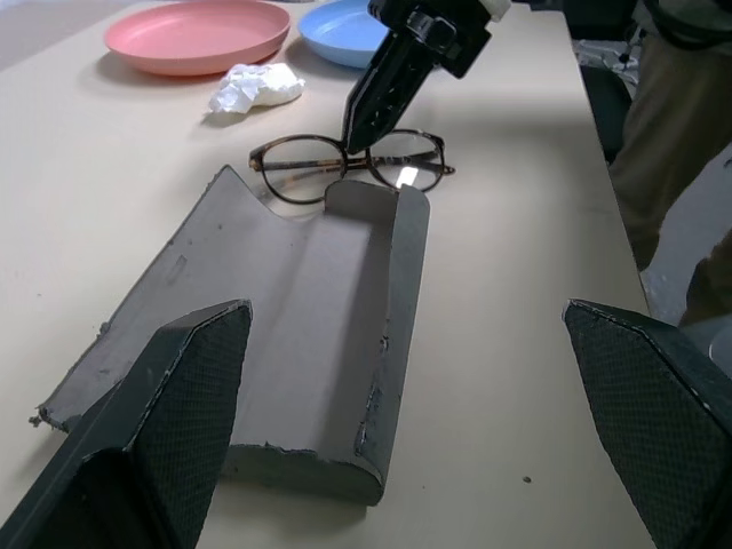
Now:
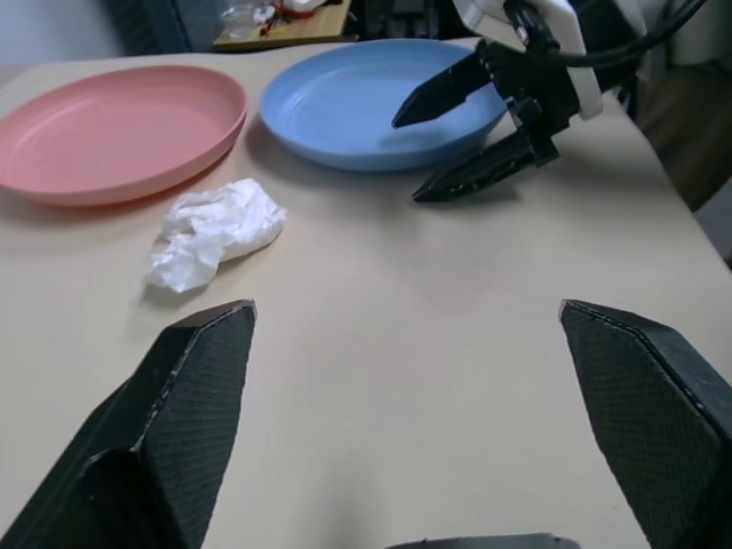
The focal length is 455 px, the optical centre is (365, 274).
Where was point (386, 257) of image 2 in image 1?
hidden
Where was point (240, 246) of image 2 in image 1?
[270, 91]
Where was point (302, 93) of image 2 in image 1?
[334, 24]
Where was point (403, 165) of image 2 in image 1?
hidden
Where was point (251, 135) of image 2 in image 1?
[291, 47]
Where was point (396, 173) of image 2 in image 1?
hidden
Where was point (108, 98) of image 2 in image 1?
[189, 18]
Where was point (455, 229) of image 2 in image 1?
[419, 101]
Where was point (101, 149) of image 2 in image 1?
[181, 47]
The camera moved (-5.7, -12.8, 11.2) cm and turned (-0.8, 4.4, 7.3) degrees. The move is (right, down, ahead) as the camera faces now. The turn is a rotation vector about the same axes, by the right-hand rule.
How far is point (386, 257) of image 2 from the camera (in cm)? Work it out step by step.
Match in image 1: hidden, so can't triangulate
Depth ~ 26.3 cm
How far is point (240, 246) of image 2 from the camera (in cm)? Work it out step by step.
Match in image 1: (270, 91)
Lens distortion: small
Without the rotation = (270, 91) rotated by (0.8, -4.4, -7.3) degrees = (209, 96)
Parallax in y = 96 - 246 = -150 px
Pixels from centre = 96 - 274 = -178 px
Depth = (focal length * move down - pixels from centre * move ahead) / parallax = (455 * (-12.8) - (-178) * 11.2) / (-150) = (-5824 - (-1993.6)) / (-150) = -3830.4 / (-150) = 25.5 cm
